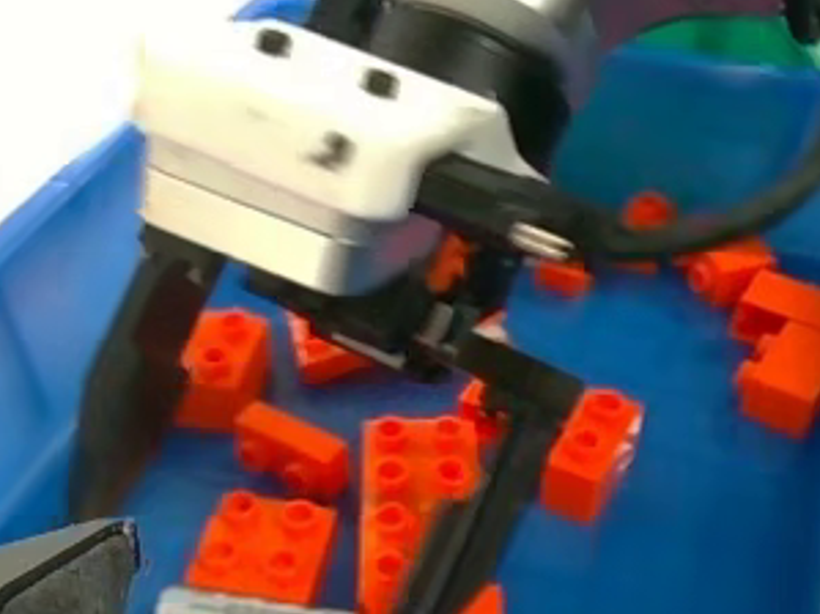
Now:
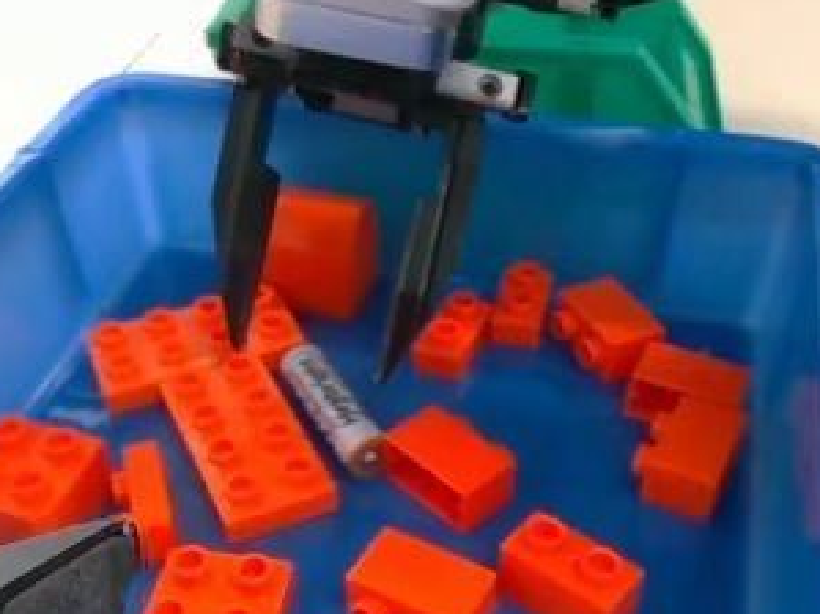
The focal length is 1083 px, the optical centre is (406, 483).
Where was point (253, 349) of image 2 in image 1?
hidden
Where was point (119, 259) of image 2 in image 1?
hidden
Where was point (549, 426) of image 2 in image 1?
[660, 341]
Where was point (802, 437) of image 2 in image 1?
out of view
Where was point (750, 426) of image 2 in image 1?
out of view
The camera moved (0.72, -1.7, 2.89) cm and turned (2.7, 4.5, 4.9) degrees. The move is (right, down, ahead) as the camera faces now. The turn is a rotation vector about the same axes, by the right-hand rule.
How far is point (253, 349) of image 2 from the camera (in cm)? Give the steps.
Match in image 1: hidden, so can't triangulate
Depth ≈ 31.7 cm
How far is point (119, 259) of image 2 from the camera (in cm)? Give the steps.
Match in image 1: hidden, so can't triangulate
Depth ≈ 35.3 cm
